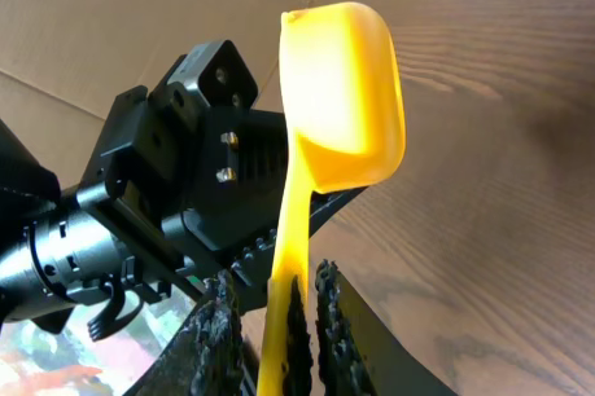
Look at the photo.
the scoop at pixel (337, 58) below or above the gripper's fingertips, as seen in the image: Above.
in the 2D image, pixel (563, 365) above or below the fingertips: Below.
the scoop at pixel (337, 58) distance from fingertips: 2.9in.
